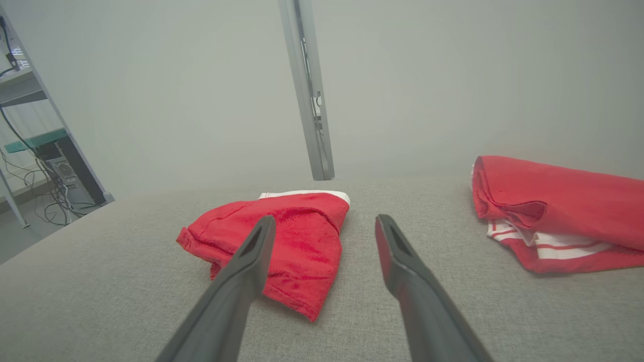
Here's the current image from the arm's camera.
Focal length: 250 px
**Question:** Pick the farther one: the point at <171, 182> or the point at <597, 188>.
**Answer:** The point at <171, 182>.

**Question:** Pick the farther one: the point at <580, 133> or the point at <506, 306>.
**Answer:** The point at <580, 133>.

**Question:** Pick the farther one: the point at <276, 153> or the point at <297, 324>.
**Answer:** The point at <276, 153>.

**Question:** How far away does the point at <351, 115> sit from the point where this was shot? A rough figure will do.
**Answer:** Approximately 70 cm.

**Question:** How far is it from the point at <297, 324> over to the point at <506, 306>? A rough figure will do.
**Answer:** Approximately 17 cm.

